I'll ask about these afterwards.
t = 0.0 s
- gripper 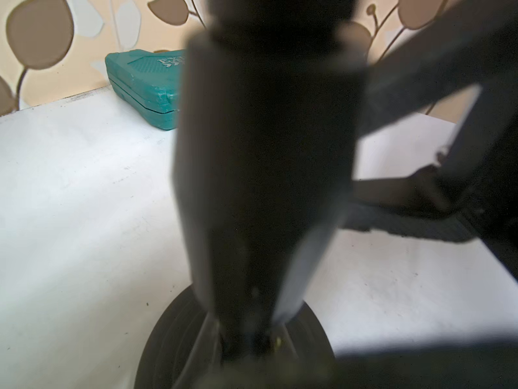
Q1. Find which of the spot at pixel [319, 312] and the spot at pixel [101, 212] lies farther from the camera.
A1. spot at pixel [101, 212]

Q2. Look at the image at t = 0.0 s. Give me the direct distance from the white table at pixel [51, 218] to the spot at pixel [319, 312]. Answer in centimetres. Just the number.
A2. 24

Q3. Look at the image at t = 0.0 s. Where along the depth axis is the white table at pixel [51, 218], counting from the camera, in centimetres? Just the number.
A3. 18

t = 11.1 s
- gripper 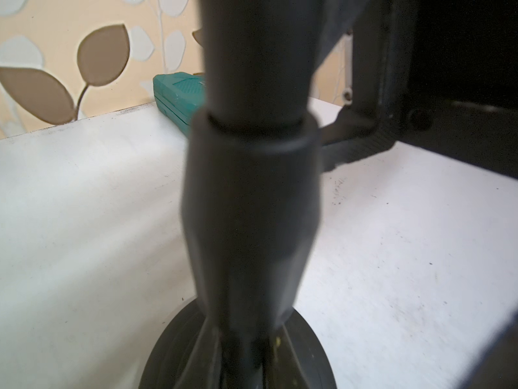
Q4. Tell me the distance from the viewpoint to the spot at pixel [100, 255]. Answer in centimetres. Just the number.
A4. 18

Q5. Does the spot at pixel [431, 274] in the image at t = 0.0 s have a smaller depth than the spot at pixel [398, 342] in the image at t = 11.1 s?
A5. No

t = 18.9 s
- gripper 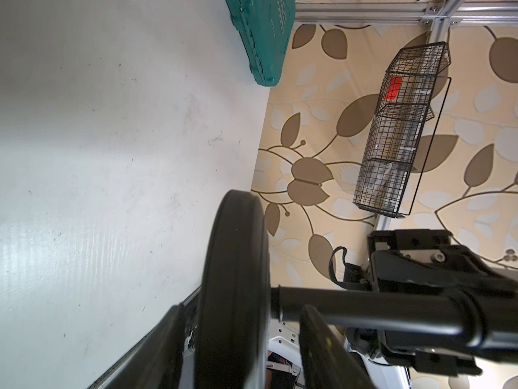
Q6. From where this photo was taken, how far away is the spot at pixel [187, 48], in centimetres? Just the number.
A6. 28

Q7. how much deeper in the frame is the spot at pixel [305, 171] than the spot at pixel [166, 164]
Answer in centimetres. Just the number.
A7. 46

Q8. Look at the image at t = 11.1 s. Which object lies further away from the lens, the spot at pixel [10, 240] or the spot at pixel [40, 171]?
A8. spot at pixel [40, 171]

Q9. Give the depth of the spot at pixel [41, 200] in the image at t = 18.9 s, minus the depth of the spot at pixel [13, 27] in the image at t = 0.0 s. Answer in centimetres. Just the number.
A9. -13

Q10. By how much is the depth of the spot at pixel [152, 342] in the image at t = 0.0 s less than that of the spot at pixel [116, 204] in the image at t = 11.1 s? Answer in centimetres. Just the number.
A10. 10

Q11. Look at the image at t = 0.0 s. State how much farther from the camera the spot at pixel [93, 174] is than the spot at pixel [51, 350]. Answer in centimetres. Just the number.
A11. 10

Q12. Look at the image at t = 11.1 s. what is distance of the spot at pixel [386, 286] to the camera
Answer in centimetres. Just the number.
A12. 19

